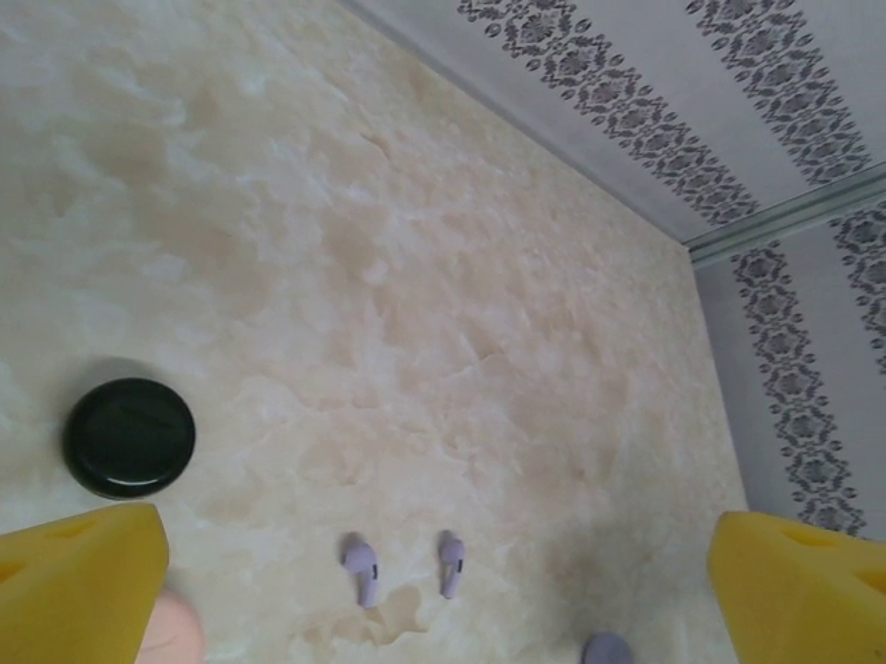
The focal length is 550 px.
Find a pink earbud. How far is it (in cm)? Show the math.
Position in the image: (362, 560)
Edge pixels: (352, 542), (374, 598)
Span in pixels = sqrt((374 - 352)**2 + (598 - 542)**2) = 60 px
Actual span ~ 3.0 cm
Depth = focal length * actual span / span in pixels = 550 * 3.0 / 60 = 27.5 cm
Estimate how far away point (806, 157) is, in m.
0.682
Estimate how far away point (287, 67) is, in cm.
35.7
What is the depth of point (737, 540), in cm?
8.5
